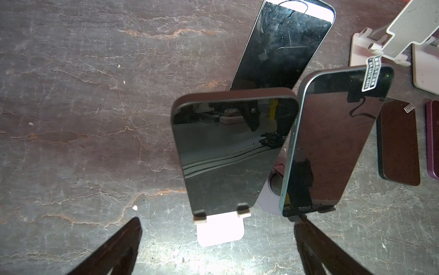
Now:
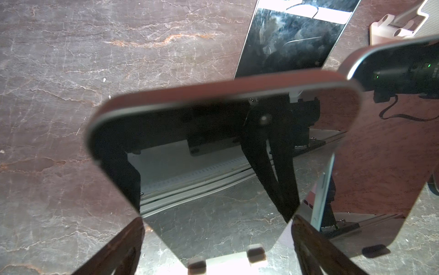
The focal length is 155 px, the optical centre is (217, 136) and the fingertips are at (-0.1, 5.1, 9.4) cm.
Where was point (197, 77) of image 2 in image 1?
[201, 70]
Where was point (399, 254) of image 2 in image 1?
[349, 219]
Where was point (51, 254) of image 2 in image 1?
[79, 208]
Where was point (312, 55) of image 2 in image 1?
[294, 64]
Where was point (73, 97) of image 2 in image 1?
[91, 80]
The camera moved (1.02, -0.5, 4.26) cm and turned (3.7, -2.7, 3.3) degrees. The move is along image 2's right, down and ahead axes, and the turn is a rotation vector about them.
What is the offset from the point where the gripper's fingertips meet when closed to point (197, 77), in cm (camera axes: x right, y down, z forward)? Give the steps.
Match in image 1: (201, 70)
Lens distortion: small
Corrected for the turn = (201, 70) rotated by (-3.7, 2.7, -3.3) degrees = (205, 83)
Shift in x = 205 − 197 = 8 px, too small to triangulate
Depth by eye ≈ 23.8 cm
Right of the camera ≈ -3.1 cm
Down from the camera ≈ -8.5 cm
Offset = (right, down, depth) − fingertips = (-3.1, -8.5, 23.8) − (-0.1, 5.1, 9.4) = (-3.0, -13.6, 14.4) cm
Would closing now pinch that exact spot? no
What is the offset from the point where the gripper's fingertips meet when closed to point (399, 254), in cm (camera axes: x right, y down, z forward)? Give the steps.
Match in image 1: (349, 219)
Lens distortion: small
Corrected for the turn = (349, 219) rotated by (-3.7, 2.7, -3.3) degrees = (373, 228)
Shift in x = 373 − 399 = -26 px
Pixels from centre = 373 − 217 = 156 px
Depth = (focal length × move right − pixels from centre × move ahead) ÷ shift = (155 × 1.02 − 156 × 4.26) ÷ (-26) = (158.1 − 664.56) ÷ (-26) = -506.46 ÷ (-26) = 19.5 cm
Right of the camera ≈ 23.0 cm
Down from the camera ≈ 13.9 cm
Offset = (right, down, depth) − fingertips = (23.0, 13.9, 19.5) − (-0.1, 5.1, 9.4) = (23.1, 8.8, 10.1) cm
Would closing now pinch that exact spot? no
